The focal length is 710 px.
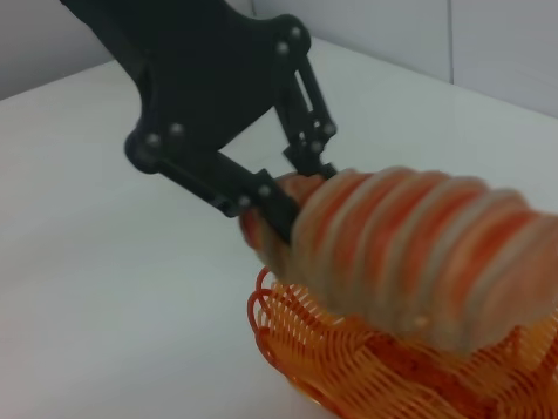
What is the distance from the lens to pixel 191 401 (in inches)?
15.07

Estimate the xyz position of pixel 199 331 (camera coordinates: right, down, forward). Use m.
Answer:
(-0.048, 0.075, 0.432)

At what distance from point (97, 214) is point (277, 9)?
451 mm

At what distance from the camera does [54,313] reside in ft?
1.56

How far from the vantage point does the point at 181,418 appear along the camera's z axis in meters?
0.37

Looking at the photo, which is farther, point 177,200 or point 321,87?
point 321,87

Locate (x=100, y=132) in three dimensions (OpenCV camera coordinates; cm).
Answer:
(-18.1, -7.8, 73.0)

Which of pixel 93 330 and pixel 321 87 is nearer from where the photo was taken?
pixel 93 330

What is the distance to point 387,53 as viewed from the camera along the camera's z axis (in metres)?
0.75

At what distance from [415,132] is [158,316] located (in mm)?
279

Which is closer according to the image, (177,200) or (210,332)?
(210,332)

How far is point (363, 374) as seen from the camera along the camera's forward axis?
1.164 feet

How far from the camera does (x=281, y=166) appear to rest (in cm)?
59.6

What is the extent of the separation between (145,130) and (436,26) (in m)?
0.47

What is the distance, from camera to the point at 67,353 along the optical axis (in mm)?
438

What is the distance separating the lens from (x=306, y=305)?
1.272ft

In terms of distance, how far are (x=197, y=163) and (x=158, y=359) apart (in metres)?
0.19
